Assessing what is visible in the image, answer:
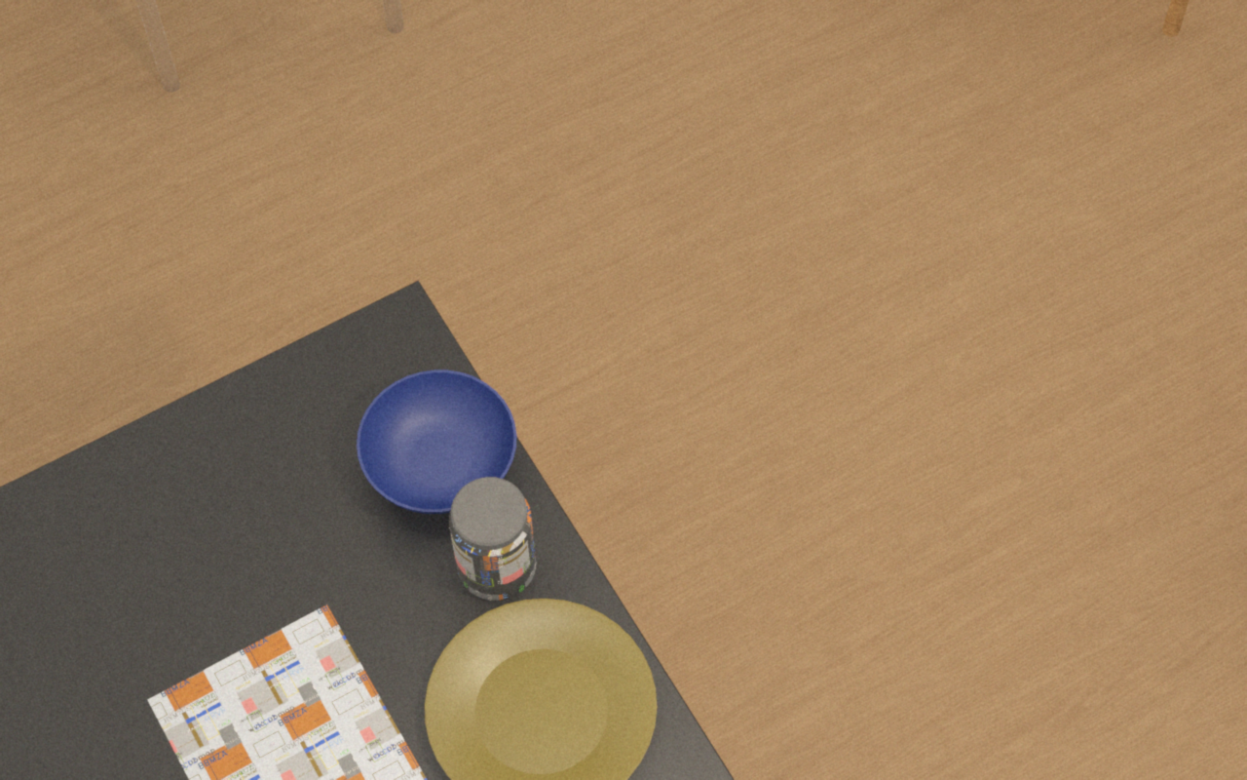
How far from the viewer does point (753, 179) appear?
3.755 meters

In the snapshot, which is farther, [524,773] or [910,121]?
[910,121]

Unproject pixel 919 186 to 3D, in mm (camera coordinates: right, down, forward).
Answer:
(470, -323, 3745)

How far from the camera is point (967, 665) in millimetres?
3355

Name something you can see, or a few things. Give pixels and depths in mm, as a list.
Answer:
- jar [492,538]: 2391 mm
- bowl [434,439]: 2597 mm

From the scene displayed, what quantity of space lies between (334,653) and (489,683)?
0.169 metres

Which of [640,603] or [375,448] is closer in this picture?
[375,448]

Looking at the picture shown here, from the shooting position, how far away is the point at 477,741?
2427mm

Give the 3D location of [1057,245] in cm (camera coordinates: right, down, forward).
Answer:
(68.0, -22.7, 368.9)

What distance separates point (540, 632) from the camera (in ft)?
8.136

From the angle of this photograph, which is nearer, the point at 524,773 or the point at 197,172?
the point at 524,773

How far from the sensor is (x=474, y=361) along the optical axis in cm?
360.3

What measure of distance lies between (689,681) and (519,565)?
3.119 ft

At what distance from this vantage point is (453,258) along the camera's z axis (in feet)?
12.113

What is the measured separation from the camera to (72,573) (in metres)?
2.530

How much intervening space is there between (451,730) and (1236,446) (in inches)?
61.69

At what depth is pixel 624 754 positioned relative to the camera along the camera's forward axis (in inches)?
94.86

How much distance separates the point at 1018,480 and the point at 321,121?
4.137 ft
